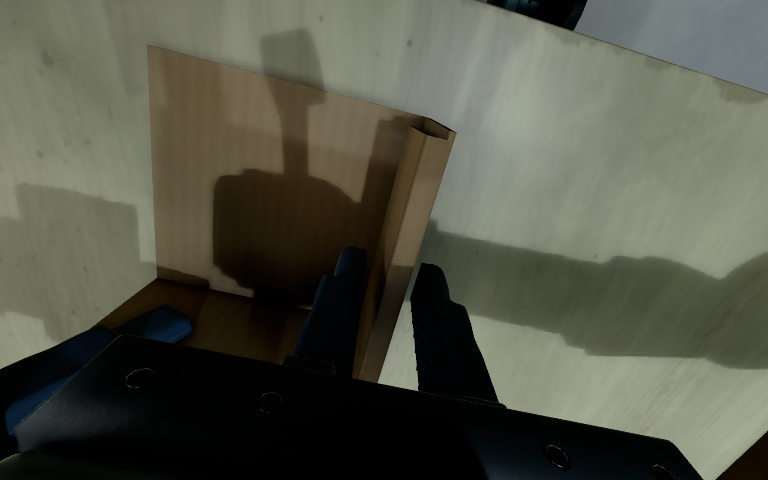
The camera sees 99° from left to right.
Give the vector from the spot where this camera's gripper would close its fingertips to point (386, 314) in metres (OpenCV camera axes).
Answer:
(-0.001, 0.013, -0.025)

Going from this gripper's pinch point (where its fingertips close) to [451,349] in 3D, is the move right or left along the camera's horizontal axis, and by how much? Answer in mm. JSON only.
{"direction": "right", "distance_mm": 17}

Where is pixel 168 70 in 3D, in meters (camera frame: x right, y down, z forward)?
(-0.106, -0.083, 0.162)

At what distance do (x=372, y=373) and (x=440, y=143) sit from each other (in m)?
0.10

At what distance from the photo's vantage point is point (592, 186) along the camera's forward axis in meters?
0.18

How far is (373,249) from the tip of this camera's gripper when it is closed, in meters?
0.05

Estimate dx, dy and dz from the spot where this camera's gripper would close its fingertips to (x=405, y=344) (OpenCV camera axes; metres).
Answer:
(0.013, 0.057, 0.078)

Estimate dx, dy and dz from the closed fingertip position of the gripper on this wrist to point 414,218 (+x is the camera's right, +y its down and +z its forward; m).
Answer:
(0.008, -0.023, -0.041)

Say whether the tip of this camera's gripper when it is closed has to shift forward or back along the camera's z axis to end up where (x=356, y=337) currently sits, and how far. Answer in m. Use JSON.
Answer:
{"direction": "forward", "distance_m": 0.051}

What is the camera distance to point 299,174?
181 mm

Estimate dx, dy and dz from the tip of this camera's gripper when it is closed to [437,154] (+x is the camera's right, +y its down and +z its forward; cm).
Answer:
(1.4, -4.2, -4.9)

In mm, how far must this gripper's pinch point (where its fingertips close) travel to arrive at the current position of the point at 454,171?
71

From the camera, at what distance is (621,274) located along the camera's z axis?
204 millimetres

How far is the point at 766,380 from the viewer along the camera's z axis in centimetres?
23.5

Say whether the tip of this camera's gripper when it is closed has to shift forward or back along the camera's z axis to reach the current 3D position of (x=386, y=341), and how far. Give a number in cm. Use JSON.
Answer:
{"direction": "back", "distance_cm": 1.9}

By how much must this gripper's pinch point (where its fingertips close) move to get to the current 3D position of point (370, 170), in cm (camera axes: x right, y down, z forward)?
(-1.0, -5.3, 2.7)

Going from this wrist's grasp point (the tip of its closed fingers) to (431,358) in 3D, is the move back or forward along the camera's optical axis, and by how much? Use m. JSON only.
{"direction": "back", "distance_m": 0.053}

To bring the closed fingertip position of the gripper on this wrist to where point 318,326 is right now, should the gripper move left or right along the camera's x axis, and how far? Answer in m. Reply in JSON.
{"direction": "left", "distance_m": 0.021}
